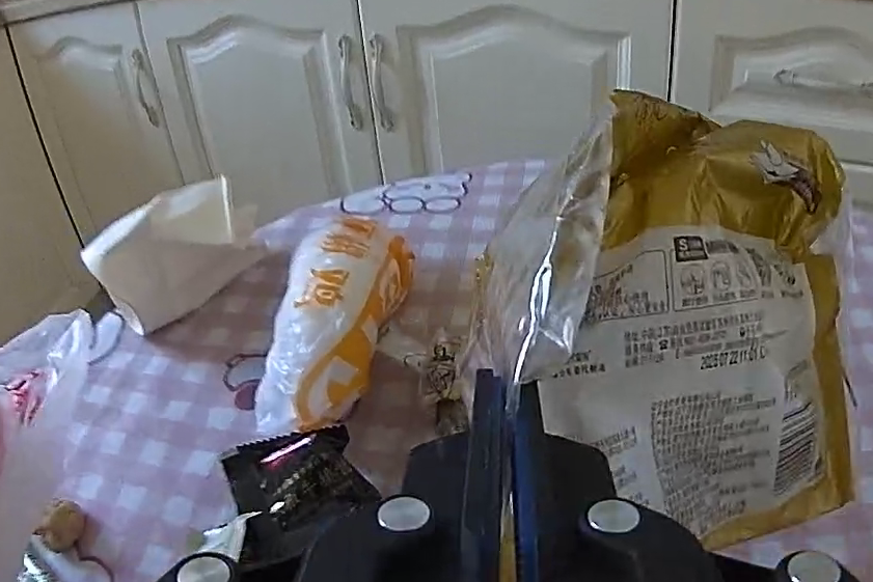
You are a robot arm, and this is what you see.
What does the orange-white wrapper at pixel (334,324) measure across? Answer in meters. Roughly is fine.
0.04 metres
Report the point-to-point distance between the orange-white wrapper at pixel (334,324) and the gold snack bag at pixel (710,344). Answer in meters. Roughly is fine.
0.14 metres
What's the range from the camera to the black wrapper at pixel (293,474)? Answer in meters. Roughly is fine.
0.21 metres
